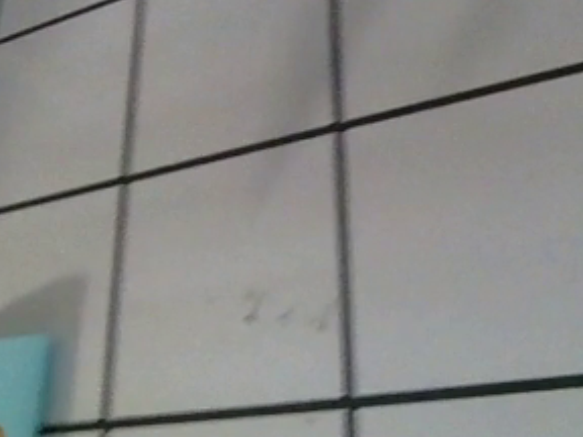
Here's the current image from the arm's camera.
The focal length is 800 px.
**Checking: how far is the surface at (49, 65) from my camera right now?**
The camera sees the surface at (49, 65) at a depth of 15.3 in.

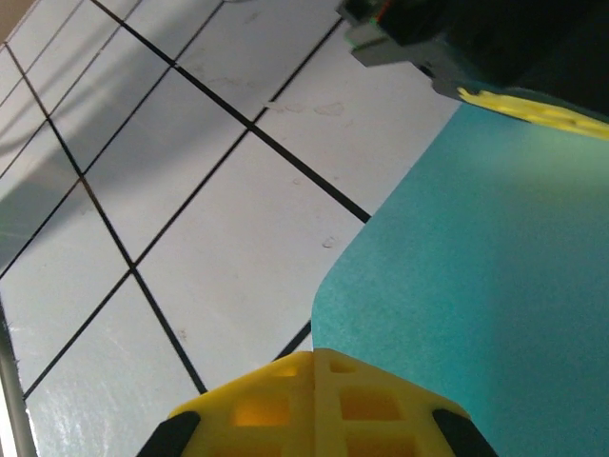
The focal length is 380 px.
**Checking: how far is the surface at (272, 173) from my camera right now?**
The camera sees the surface at (272, 173) at a depth of 7.1 in.

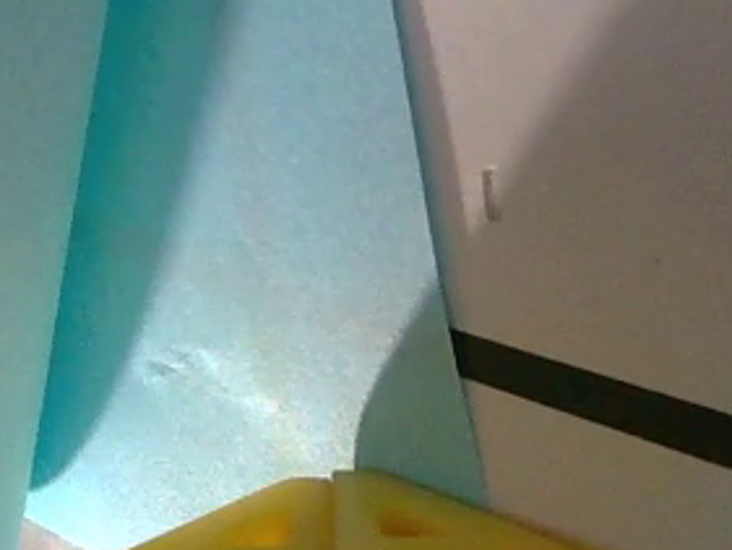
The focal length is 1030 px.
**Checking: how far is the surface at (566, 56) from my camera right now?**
The camera sees the surface at (566, 56) at a depth of 2.5 in.

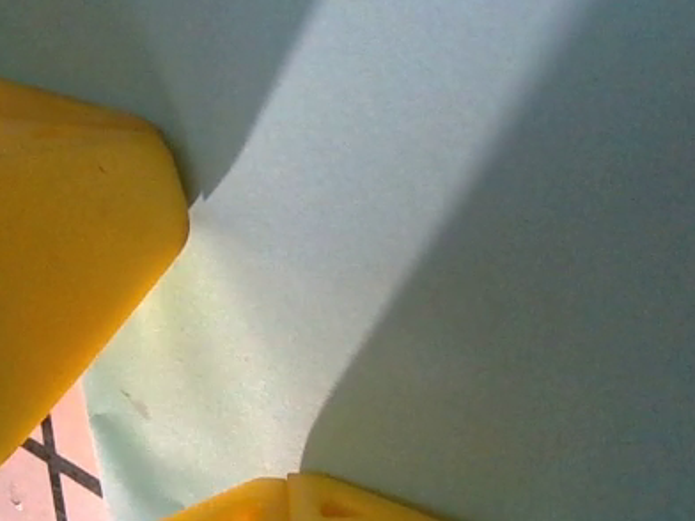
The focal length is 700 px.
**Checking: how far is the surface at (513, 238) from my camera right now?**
The camera sees the surface at (513, 238) at a depth of 2.6 in.

